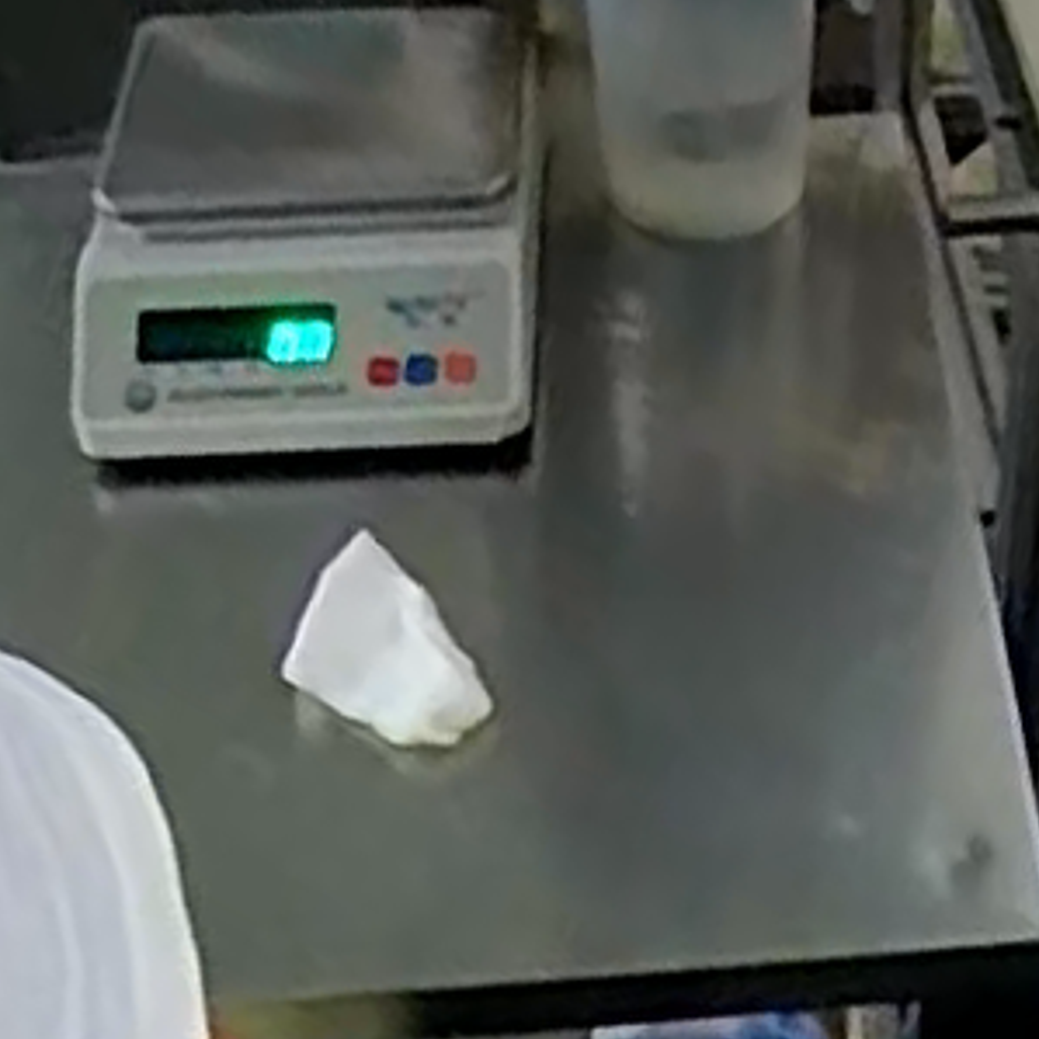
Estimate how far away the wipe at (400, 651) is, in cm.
82.1
